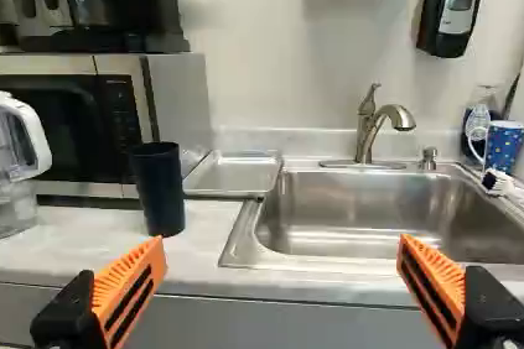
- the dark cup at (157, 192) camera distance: 53.3 cm
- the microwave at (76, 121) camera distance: 59.2 cm
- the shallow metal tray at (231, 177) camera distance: 81.1 cm
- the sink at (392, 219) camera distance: 88.8 cm
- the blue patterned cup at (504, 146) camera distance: 78.8 cm
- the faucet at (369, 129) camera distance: 82.2 cm
